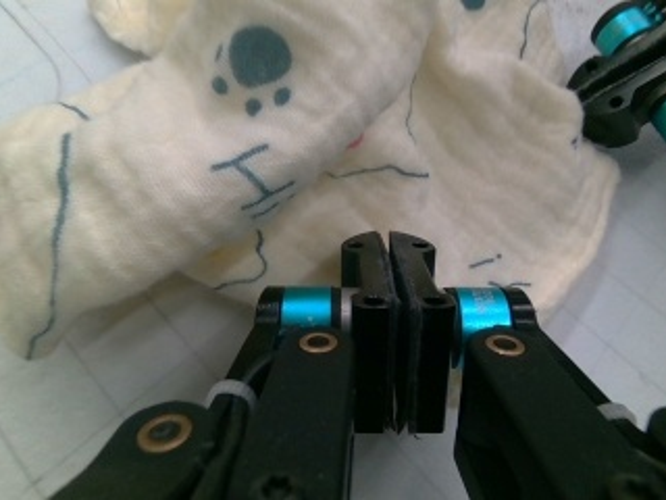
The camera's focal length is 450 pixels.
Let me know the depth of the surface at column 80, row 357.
10.4 cm

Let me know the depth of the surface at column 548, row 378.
6.1 cm

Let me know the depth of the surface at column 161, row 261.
8.1 cm

